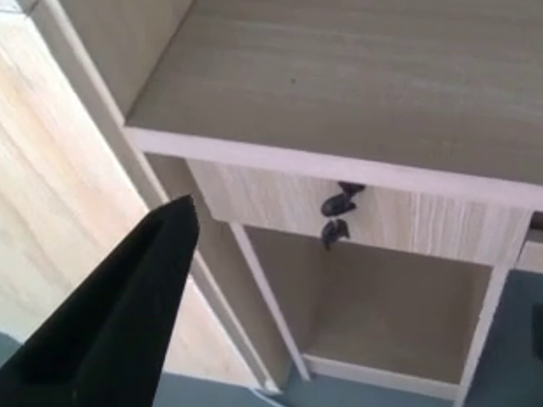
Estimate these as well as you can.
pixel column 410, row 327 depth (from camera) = 0.941 metres
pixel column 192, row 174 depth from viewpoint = 0.562 metres
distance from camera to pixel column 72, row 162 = 0.503 metres
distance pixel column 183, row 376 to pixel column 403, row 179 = 0.807 metres
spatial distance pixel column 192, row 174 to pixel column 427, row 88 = 0.238 metres
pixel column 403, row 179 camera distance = 0.411 metres
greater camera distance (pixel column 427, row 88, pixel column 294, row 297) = pixel column 294, row 297
